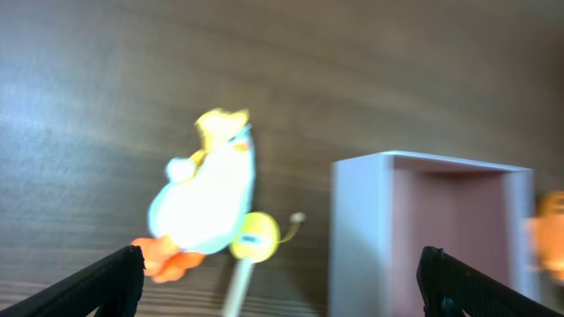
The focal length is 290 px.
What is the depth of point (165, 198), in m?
0.218
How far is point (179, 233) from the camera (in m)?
0.212
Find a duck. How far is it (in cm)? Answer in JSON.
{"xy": [200, 206], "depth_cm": 22.0}
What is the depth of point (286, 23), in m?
0.344
